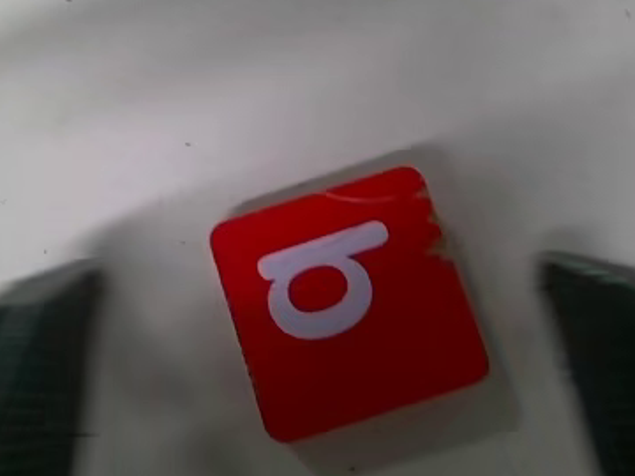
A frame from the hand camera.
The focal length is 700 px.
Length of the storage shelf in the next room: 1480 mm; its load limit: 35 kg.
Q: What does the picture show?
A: A red-topped block with a pale ring-and-bar symbol sits on a whitish surface, between blurry dark gripper fingers at the left and right edges.
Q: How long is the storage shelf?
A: 1480 mm
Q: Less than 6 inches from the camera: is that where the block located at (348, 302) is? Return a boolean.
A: True
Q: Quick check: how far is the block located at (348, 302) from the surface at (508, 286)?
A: 1.3 inches.
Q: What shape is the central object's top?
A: Square with rounded corners
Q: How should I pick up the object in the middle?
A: Grip it gently by two opposite sides, taking care not to scrape its worn top edge.
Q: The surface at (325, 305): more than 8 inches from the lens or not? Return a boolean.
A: False
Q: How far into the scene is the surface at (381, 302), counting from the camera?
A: 3.9 inches.
